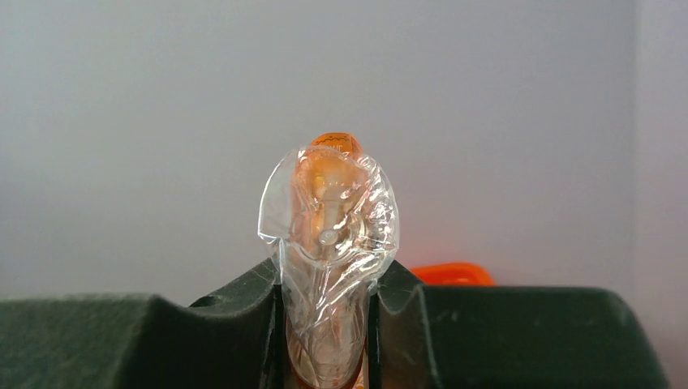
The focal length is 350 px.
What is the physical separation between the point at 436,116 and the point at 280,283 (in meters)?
0.482

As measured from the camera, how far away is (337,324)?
0.307 ft

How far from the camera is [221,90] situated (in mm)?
535

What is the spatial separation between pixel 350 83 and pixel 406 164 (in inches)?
5.90

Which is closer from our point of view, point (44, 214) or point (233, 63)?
point (233, 63)

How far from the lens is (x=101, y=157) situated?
574mm

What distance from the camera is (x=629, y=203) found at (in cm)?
54.4

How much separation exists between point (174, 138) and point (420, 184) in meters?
0.399

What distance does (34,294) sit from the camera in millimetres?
643

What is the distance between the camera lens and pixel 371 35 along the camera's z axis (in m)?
0.503

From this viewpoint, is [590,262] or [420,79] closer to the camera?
[420,79]

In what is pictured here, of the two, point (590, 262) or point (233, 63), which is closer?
point (233, 63)

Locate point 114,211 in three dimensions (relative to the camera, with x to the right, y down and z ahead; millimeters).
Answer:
(-406, 31, 601)

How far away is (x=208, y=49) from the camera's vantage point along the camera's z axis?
20.45 inches

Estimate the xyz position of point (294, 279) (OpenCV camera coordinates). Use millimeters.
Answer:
(-16, 24, 97)

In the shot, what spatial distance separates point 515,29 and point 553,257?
0.362m

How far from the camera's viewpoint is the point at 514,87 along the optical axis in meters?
0.510

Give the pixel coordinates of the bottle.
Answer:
[333, 228]
